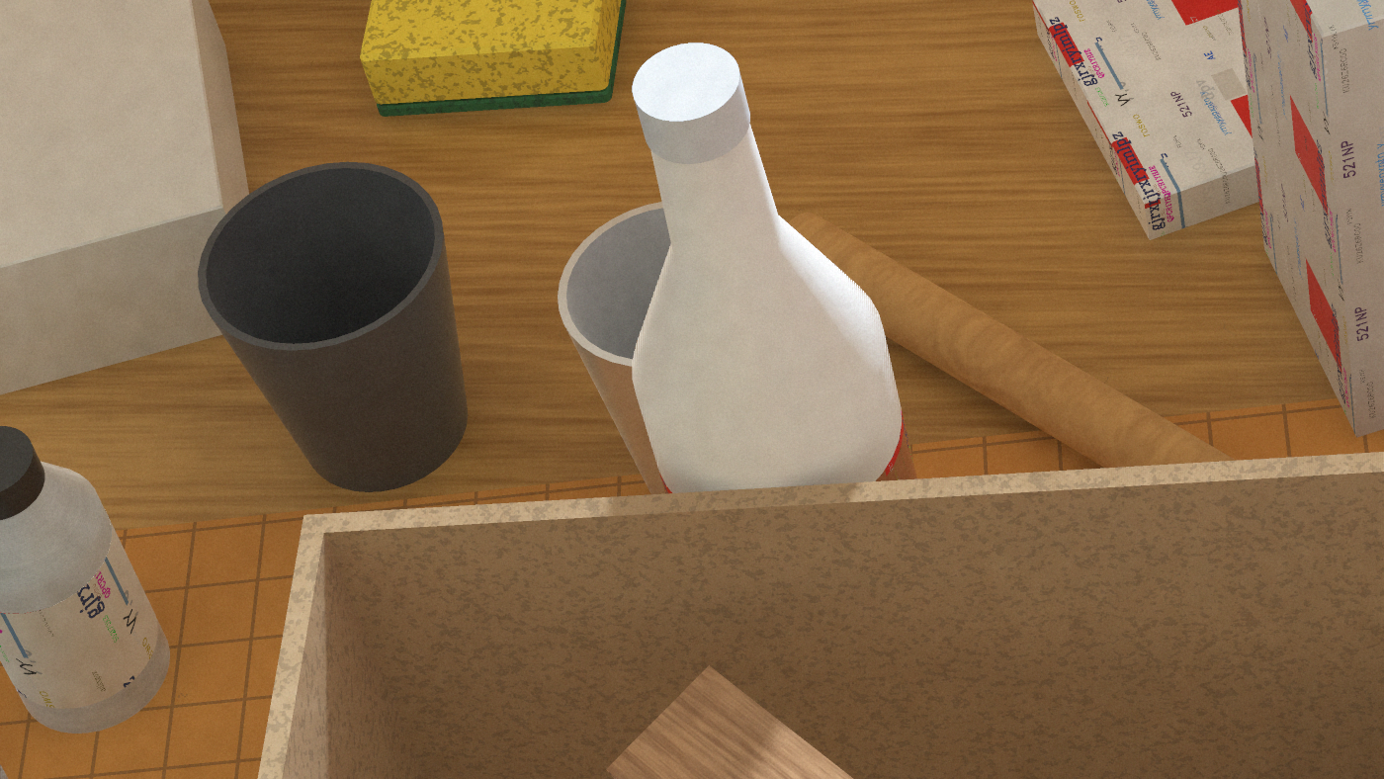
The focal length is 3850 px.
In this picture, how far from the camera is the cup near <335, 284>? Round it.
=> around 139 cm
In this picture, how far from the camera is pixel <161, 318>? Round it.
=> around 143 cm
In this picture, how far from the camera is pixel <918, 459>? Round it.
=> around 135 cm
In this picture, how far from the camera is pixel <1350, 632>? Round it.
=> around 115 cm
